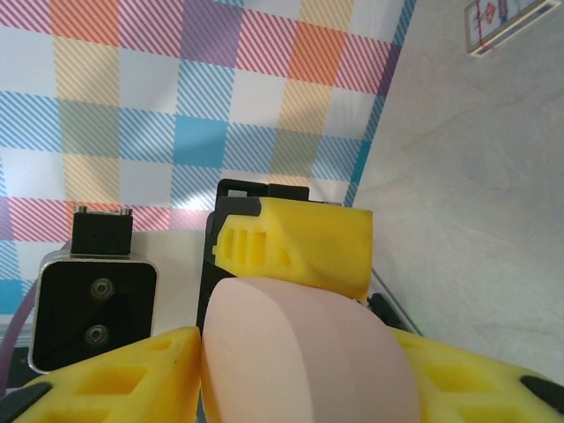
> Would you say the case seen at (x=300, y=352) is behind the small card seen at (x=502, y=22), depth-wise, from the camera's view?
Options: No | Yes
No
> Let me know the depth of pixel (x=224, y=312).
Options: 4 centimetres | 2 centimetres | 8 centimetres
8 centimetres
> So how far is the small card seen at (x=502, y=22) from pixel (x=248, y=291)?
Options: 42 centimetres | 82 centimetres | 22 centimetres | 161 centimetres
42 centimetres
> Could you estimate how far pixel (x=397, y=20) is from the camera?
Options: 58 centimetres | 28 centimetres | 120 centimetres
58 centimetres
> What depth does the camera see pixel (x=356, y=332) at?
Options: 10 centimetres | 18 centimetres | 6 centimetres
6 centimetres
